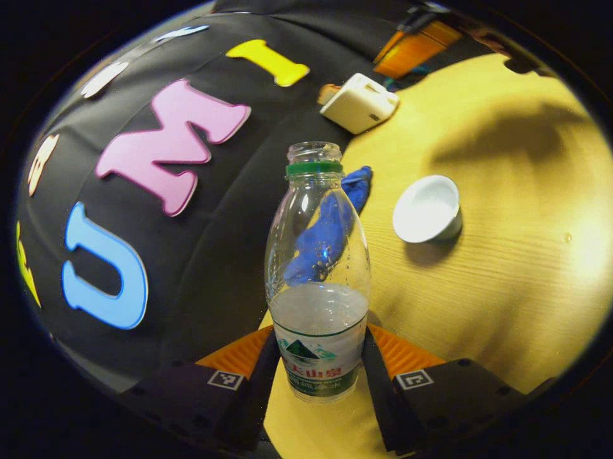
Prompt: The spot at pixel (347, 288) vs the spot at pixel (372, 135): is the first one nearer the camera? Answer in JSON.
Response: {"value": true}

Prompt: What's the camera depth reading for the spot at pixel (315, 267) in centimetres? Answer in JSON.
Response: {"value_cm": 9.0}

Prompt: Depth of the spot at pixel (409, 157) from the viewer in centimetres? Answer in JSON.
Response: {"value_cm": 33.7}

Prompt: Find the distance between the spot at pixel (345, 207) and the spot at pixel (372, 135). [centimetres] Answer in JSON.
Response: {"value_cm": 53.8}

